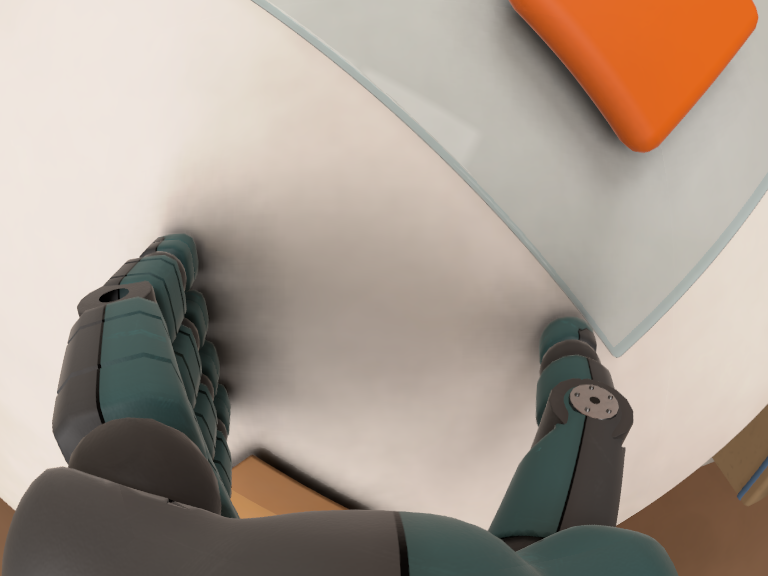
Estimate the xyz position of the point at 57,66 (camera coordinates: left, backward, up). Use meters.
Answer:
(0.171, -0.113, 0.116)

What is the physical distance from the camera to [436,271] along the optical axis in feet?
0.540

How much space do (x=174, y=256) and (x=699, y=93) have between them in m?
0.228

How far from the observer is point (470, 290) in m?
0.169

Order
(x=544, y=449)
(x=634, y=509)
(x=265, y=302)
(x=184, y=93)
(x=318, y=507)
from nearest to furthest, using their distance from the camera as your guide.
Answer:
(x=544, y=449), (x=184, y=93), (x=265, y=302), (x=318, y=507), (x=634, y=509)

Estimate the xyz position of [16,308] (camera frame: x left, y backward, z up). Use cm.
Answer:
(26.9, -17.4, -1.5)

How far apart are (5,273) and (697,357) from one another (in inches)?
19.45

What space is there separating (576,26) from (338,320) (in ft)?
0.528

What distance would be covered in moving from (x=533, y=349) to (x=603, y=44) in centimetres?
14.9

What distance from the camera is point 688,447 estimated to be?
0.780ft

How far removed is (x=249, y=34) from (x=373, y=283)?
0.123 meters

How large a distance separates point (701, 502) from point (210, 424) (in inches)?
79.84

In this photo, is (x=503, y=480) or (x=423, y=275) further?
(x=503, y=480)

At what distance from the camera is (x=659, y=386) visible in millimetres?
200

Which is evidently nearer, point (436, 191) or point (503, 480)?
point (436, 191)

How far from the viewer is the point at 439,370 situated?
0.188 metres

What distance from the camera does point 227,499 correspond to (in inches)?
2.73

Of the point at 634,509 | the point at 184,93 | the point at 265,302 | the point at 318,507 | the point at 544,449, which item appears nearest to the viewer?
the point at 544,449

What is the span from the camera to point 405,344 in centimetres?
18.1

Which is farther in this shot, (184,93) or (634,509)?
(634,509)

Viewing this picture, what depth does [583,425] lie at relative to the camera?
0.095 metres

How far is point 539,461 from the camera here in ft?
0.293

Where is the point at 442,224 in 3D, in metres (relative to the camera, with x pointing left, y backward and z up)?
(-0.025, -0.155, 0.027)
